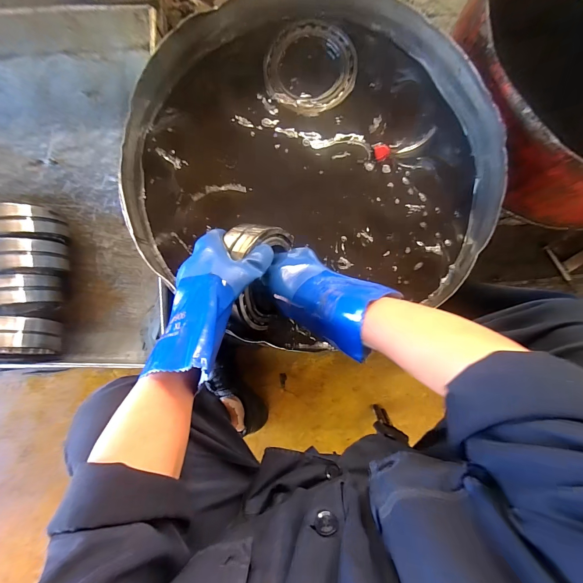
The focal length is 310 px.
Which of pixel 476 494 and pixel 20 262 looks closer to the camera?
pixel 476 494

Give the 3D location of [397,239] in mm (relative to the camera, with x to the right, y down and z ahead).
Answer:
(177, -87, 513)

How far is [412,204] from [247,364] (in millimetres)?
545

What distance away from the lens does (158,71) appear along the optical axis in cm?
48.6

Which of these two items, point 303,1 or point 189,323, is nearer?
point 189,323

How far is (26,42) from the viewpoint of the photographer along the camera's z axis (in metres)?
0.640

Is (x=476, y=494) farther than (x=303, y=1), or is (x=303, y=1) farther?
(x=303, y=1)

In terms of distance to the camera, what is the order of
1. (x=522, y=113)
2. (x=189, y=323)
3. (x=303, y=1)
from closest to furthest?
(x=189, y=323)
(x=522, y=113)
(x=303, y=1)

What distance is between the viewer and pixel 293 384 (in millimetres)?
801

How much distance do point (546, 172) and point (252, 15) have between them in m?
0.544

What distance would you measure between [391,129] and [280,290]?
1.154 ft

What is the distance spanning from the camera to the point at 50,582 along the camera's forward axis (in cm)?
21.9

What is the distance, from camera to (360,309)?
1.164 ft

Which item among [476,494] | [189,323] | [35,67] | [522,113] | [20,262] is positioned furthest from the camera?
[35,67]

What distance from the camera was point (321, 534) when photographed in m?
0.252

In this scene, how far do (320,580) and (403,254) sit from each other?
16.85 inches

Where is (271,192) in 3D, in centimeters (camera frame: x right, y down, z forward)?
(-3.4, -16.7, 51.9)

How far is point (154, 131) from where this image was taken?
51.5cm

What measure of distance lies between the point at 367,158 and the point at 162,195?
1.151 feet

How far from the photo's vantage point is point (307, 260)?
45.1 cm

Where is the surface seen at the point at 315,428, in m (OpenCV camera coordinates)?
(0.062, 0.350, 0.789)

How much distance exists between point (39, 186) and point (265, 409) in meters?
0.738

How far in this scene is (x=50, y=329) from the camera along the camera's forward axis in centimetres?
63.1
